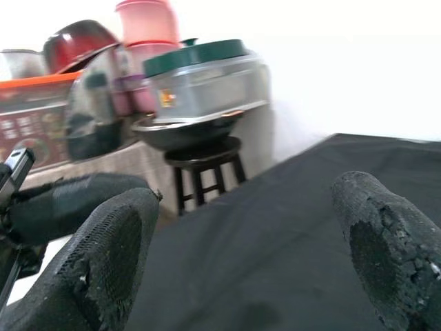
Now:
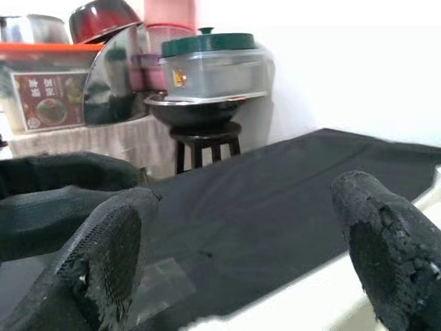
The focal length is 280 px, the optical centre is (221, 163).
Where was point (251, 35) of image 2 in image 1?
[240, 41]
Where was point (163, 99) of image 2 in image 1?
[152, 123]
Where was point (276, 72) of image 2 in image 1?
[273, 77]
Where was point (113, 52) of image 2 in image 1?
[92, 79]
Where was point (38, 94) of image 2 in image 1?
[14, 135]
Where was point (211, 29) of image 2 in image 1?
[195, 40]
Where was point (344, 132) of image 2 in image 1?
[361, 135]
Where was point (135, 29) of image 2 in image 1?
[114, 51]
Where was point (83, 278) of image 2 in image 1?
on the gripper
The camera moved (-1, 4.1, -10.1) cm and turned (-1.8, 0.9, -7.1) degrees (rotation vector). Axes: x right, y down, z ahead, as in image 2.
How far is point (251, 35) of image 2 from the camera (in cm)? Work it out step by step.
In image 1: (240, 41)
Lens distortion: small
Corrected for the turn = (240, 41) rotated by (1.8, -0.9, 7.1) degrees = (252, 34)
Shift in x = 252 − 251 = 1 px, too small to triangulate
Depth by eye ≈ 89.2 cm
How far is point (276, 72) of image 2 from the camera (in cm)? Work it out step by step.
In image 1: (273, 77)
Lens distortion: small
Corrected for the turn = (273, 77) rotated by (1.8, -0.9, 7.1) degrees = (280, 74)
Shift in x = 280 − 276 = 4 px, too small to triangulate
Depth by eye ≈ 94.6 cm
